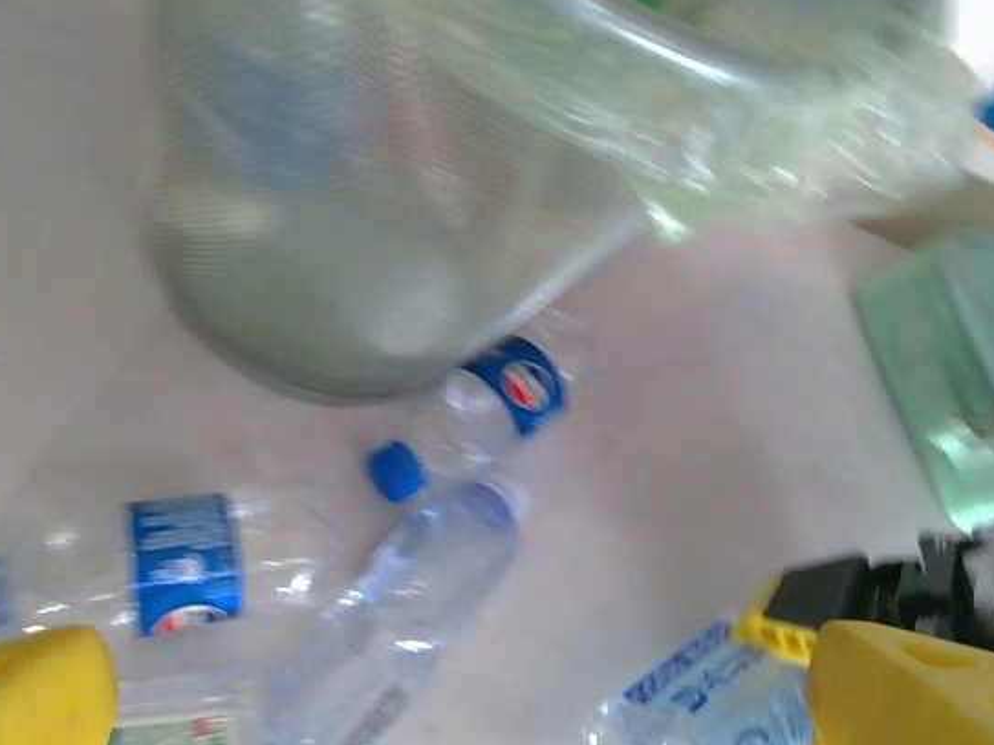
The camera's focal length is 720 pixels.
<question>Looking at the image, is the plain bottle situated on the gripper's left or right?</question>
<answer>Left.</answer>
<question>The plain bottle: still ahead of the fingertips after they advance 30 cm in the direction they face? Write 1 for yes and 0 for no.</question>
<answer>0</answer>
